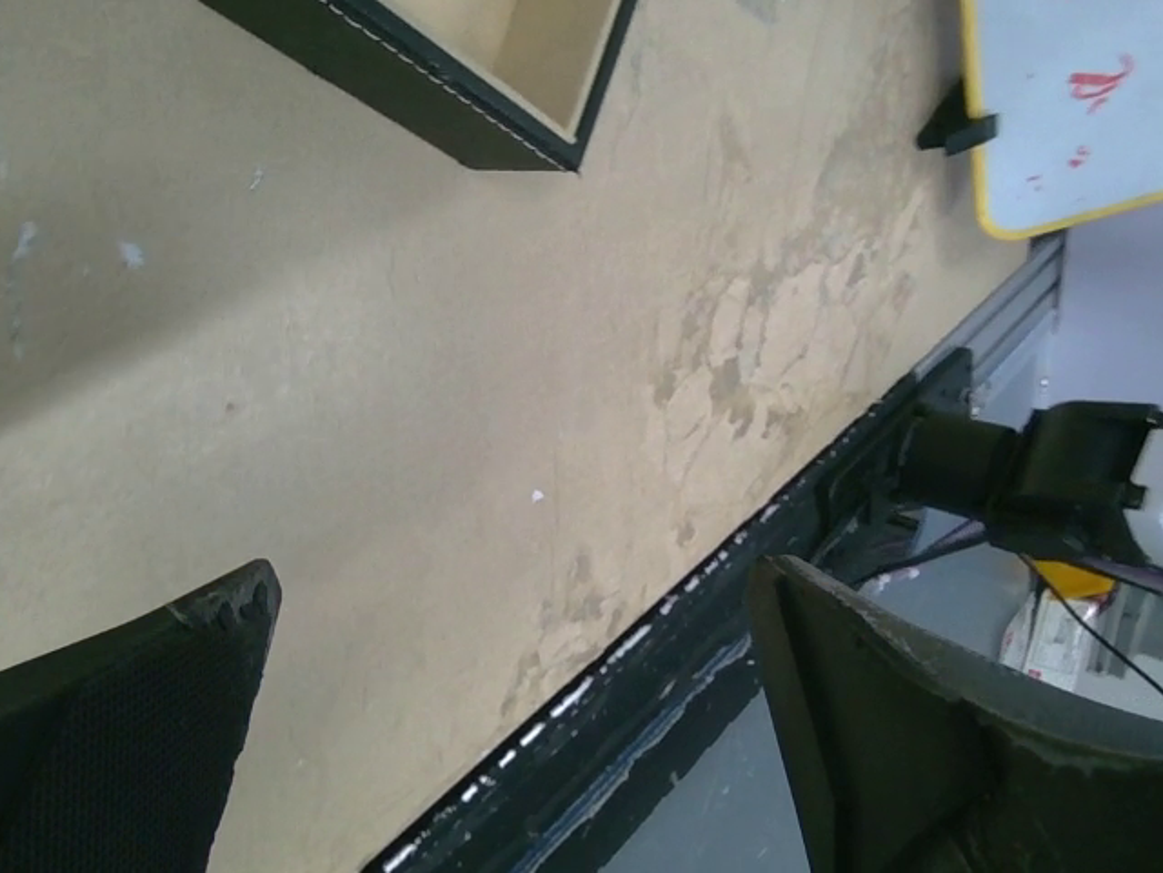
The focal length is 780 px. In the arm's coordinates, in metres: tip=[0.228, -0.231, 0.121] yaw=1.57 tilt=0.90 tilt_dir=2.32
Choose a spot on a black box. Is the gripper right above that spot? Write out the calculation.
Black box: pixel (457, 86)
Spot straight below the gripper: (276, 453)
Gap right in the picture: about 0.033 m
Gap up in the picture: about 0.097 m
Picture right, in the arm's axes = (cos(yaw), sin(yaw)) = (cos(1.57), sin(1.57)) = (0.001, 1.000)
Picture up, in the arm's axes = (-sin(yaw), cos(yaw)) = (-1.000, 0.001)
Move = gap right * picture right + gap up * picture up = 0.033 * (0.001, 1.000) + 0.097 * (-1.000, 0.001) = (-0.097, 0.033) m
Target = tip + move = (0.228, -0.231) + (-0.097, 0.033) = (0.131, -0.198) m
Length of the move = sqrt((-0.097)^2 + 0.033^2) = 0.102 m
Lined up (within 0.02 m)? 0.102 >= 0.02, so no
